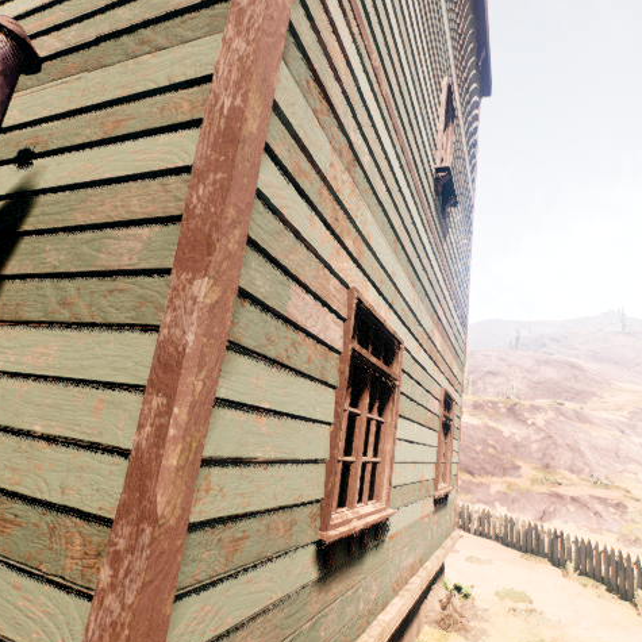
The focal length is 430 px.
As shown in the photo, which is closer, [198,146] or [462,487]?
[198,146]

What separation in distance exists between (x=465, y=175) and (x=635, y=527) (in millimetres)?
17160

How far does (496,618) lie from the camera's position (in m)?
6.78

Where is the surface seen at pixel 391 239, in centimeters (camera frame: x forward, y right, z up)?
(369, 60, 68)

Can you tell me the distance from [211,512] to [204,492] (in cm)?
9

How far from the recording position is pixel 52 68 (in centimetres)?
241

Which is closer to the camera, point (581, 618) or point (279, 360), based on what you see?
point (279, 360)

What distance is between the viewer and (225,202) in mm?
1570

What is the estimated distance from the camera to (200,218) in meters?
1.58

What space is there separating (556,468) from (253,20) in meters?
29.7

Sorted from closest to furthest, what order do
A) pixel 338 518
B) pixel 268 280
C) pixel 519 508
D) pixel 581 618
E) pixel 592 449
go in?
pixel 268 280 < pixel 338 518 < pixel 581 618 < pixel 519 508 < pixel 592 449

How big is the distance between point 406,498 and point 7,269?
12.7ft

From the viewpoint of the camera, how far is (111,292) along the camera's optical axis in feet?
5.54

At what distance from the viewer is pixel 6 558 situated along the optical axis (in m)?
1.49

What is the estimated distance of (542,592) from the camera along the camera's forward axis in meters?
8.52

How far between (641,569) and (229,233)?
11.1m

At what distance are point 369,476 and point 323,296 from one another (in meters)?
1.74

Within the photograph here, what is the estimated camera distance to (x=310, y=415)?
7.43 feet

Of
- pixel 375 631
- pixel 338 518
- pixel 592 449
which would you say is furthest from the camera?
pixel 592 449

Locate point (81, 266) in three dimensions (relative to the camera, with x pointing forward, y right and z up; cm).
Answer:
(179, -97, 22)

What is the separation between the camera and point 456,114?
22.8 feet

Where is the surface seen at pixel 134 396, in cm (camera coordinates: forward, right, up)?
(149, -64, -26)

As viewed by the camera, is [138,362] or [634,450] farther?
[634,450]
